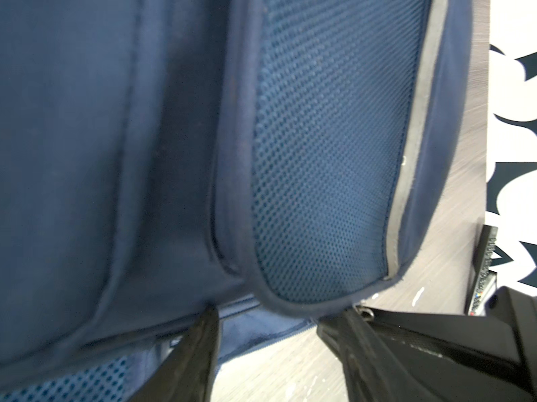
Up/down to aim the gripper at the grey reflective strip (camera frame) ... Up.
sideways alignment to the grey reflective strip ... 63 millimetres to the right.
axial distance tip to the grey reflective strip ... 40 millimetres.
